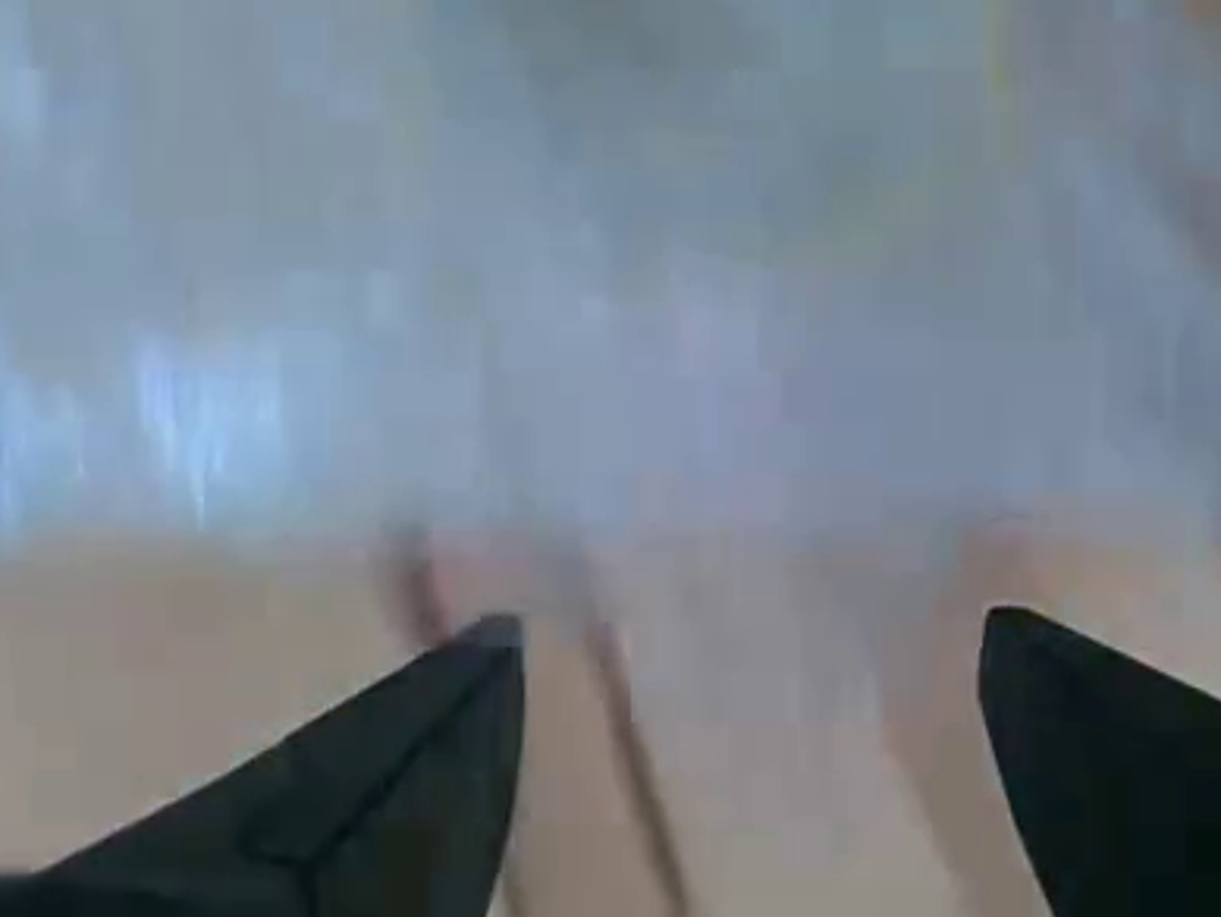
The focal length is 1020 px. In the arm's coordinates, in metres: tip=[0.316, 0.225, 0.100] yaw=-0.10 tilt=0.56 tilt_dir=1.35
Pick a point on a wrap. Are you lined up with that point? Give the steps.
Wrap: pixel (616, 265)
Where the gripper would land: (692, 675)
Offset right in the picture ≈ -0.016 m
Offset up in the picture ≈ 0.094 m
Picture right, in the arm's axes = (cos(yaw), sin(yaw)) = (cos(-0.10), sin(-0.10)) = (0.995, -0.100)
Picture up, in the arm's axes = (-sin(yaw), cos(yaw)) = (0.100, 0.995)
Move = offset right × picture right + offset up × picture up = -0.016 × (0.995, -0.100) + 0.094 × (0.100, 0.995) = (-0.007, 0.095) m
Target = tip + move = (0.316, 0.225) + (-0.007, 0.095) = (0.309, 0.320) m
Distance to move = √((-0.007)² + 0.095²) = 0.095 m
Lined up (within 0.02 m)? 0.095 ≥ 0.02, so no
